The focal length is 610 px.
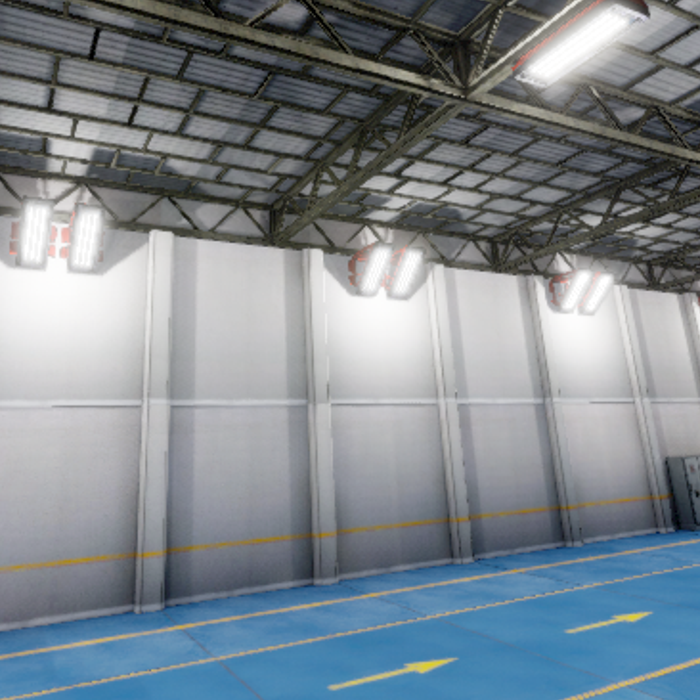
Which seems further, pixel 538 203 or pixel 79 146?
pixel 538 203

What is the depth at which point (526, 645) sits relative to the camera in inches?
400

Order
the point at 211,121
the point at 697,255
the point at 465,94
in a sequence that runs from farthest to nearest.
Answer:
the point at 697,255, the point at 211,121, the point at 465,94

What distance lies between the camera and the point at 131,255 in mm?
13679

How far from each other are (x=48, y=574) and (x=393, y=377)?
29.8ft

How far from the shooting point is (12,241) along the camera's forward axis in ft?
40.8

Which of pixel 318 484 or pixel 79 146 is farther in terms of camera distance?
pixel 318 484

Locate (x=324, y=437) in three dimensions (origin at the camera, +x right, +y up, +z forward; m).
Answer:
(-0.68, -1.99, 15.25)

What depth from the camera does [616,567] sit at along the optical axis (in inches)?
621

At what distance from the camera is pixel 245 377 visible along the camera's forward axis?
48.2 feet

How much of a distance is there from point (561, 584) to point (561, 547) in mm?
4749

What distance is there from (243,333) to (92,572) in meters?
5.85

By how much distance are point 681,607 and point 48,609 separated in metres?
11.6

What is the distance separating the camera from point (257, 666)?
9.50 metres

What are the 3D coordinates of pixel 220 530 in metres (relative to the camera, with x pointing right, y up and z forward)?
(-2.88, -3.83, 13.92)

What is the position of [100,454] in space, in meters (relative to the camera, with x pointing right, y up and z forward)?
(-5.23, -2.08, 12.85)

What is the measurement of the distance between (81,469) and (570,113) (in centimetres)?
1217

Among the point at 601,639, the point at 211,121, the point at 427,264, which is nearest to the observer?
the point at 601,639

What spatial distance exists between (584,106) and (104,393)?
37.6 ft

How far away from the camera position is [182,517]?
44.4 ft

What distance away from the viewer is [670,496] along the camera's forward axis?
2151 cm

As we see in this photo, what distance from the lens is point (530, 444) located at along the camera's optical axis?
18861 millimetres

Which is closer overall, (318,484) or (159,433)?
(159,433)
